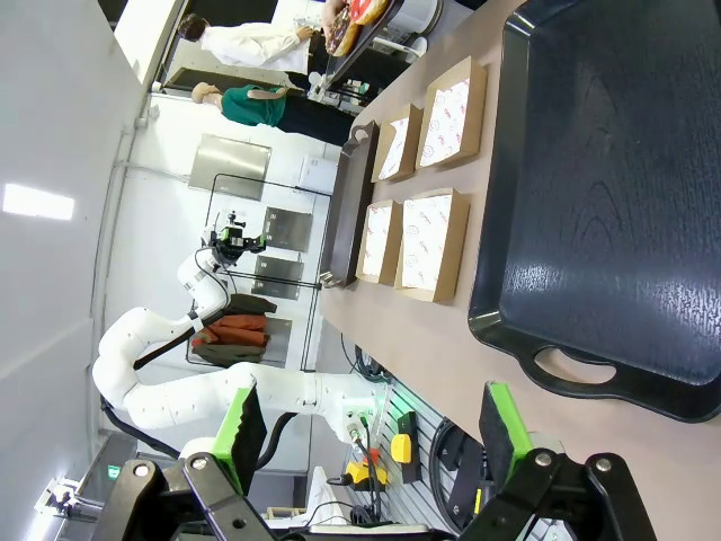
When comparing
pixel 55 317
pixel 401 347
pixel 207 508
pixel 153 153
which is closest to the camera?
pixel 207 508

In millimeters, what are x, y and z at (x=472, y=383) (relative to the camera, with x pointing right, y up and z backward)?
(125, -118, -439)

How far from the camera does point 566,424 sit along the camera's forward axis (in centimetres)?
29.8

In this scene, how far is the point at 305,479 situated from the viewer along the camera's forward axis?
433.0cm

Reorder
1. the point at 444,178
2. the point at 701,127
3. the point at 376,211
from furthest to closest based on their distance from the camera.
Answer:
1. the point at 376,211
2. the point at 444,178
3. the point at 701,127

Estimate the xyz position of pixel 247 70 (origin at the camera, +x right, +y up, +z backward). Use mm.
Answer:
(-1209, 2206, -3833)

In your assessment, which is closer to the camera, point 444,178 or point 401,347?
point 444,178

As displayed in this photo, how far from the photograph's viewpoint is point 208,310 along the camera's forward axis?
1.119 m

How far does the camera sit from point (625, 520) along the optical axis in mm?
66

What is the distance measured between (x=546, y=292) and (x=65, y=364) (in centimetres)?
362.4

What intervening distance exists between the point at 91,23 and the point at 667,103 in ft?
10.335

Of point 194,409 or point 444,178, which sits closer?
point 444,178

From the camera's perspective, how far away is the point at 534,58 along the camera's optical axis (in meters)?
0.385

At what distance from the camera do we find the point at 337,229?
3.409ft

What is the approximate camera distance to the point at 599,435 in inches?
10.29

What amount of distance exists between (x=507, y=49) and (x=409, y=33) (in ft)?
10.562

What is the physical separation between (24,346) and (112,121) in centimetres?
205.6

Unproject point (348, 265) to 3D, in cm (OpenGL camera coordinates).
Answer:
(-2.7, 2.9, -87.1)

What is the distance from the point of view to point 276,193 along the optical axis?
13.317 feet

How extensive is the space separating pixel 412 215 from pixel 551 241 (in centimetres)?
27.8

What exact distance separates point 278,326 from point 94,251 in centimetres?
200.2

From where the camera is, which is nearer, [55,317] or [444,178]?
[444,178]

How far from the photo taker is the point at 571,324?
0.307m
